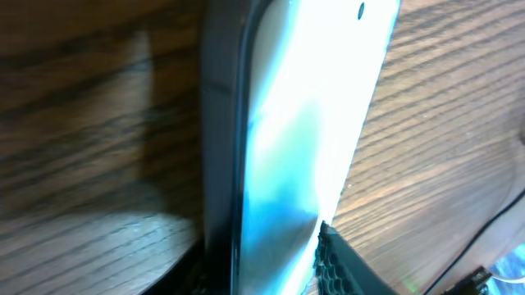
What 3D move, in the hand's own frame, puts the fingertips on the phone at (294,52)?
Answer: right: 0.009 meters; up: 0.064 meters; forward: 0.007 meters
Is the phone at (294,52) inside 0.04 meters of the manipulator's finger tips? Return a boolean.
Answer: false
